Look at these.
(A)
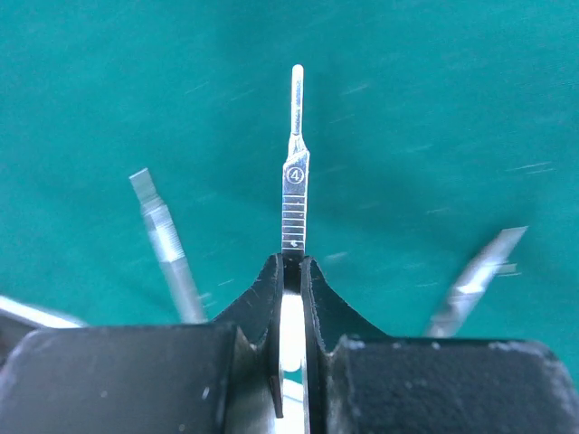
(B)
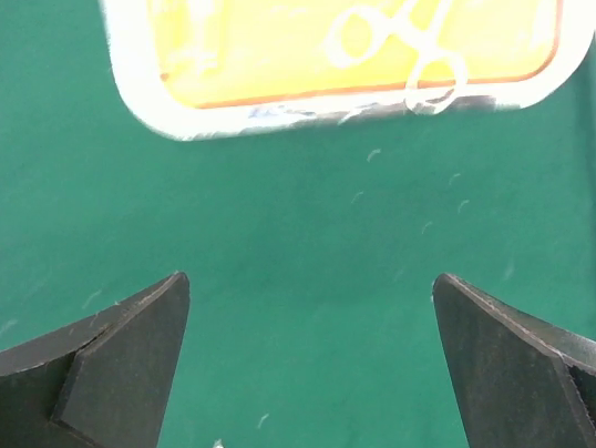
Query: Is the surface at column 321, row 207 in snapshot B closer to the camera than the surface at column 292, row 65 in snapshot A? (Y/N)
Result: N
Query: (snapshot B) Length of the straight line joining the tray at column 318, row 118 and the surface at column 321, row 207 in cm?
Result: 5.5
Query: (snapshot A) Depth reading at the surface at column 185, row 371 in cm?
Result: 3.2
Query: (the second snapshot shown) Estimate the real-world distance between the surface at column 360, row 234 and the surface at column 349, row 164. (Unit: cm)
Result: 4.5
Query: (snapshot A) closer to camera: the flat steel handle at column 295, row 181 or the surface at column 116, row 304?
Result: flat steel handle at column 295, row 181
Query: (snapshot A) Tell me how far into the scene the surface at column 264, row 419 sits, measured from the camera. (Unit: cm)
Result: 6.7
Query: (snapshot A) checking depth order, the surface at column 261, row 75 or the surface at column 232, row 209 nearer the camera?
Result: surface at column 261, row 75
